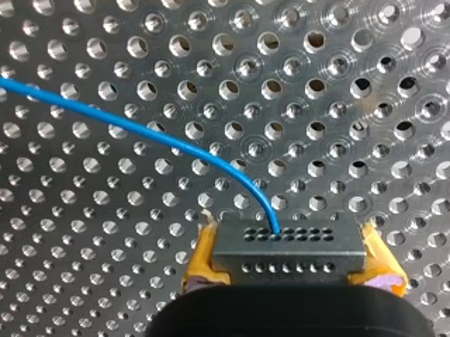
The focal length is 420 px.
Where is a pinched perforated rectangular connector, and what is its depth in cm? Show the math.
Pixel: (311, 254)
Edge pixels: (214, 252), (364, 252)
Span in pixels = 364 - 214 = 150 px
Actual span: about 4.3 cm
Depth = focal length * actual span / span in pixels = 420 * 4.3 / 150 = 12.0 cm
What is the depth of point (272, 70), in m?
0.189
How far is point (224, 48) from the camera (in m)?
0.188
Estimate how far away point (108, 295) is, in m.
0.274
